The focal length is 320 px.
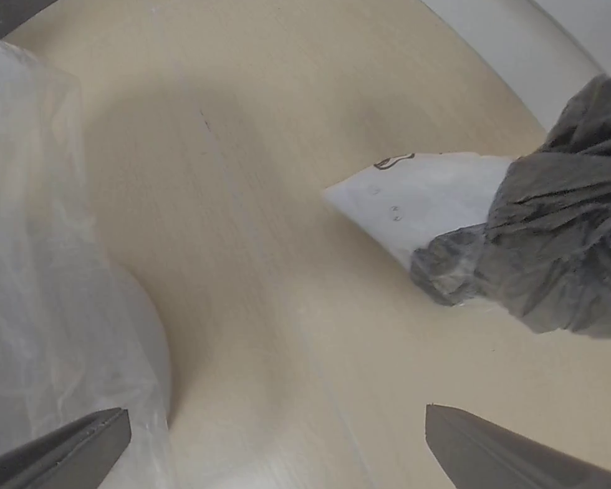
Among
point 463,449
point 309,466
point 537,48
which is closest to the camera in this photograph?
point 463,449

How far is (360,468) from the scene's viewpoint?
180 mm

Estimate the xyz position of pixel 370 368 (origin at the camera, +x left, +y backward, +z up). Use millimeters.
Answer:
(-43, -199, -79)

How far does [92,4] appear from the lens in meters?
0.320

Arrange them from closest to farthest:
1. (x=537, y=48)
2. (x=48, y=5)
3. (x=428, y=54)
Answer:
(x=537, y=48), (x=428, y=54), (x=48, y=5)

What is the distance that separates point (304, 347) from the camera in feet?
0.668

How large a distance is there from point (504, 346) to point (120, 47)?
1.487 feet

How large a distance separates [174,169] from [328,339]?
175mm

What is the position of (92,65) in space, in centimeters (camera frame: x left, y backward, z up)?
(23.0, -28.2, 20.0)

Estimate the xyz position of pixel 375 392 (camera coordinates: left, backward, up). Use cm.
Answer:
(-4.6, -19.4, -9.4)

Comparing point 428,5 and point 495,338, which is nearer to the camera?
point 495,338

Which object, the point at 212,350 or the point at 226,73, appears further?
the point at 226,73

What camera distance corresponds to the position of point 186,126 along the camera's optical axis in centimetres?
25.3

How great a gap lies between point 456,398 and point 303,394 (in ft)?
0.329

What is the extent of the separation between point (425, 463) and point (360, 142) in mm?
232

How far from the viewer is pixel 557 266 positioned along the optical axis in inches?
3.88

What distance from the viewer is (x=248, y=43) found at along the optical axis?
0.918 feet

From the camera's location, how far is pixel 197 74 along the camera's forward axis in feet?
0.886

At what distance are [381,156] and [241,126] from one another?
0.115 m

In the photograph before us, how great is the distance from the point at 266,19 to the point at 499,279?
0.318 m

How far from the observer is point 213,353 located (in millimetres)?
203

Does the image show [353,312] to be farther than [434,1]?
No

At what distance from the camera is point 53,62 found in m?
0.289
